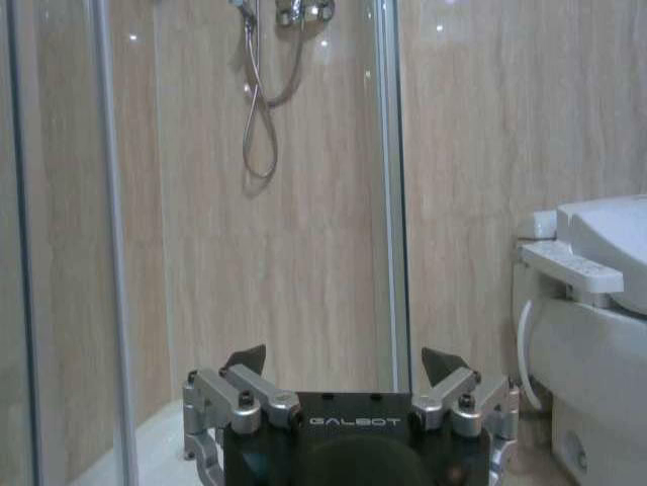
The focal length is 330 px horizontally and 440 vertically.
Relative to the camera, the surface at x=178, y=433 sits at a depth of one thousand one hundred five millimetres.
When the surface at x=477, y=143 and the surface at x=75, y=365 are compared by distance to the camera, the closer is the surface at x=75, y=365.
In this image, the depth of the surface at x=481, y=363 is roughly one thousand one hundred forty-three millimetres.
Going straight from the surface at x=481, y=363 to the surface at x=631, y=115 covers seven hundred eighty-five millimetres.
Looking through the camera, the surface at x=277, y=145 is about one thousand two hundred six millimetres away.
